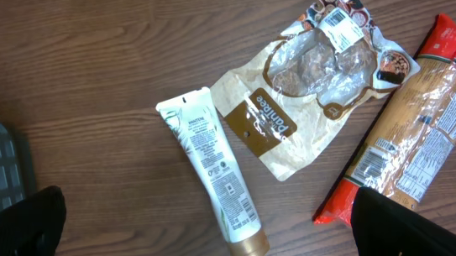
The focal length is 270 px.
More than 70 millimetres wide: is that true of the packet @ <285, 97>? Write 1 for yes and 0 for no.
1
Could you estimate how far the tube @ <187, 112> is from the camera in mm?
That's 346 millimetres.
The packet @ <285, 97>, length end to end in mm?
Somewhere around 218 millimetres.
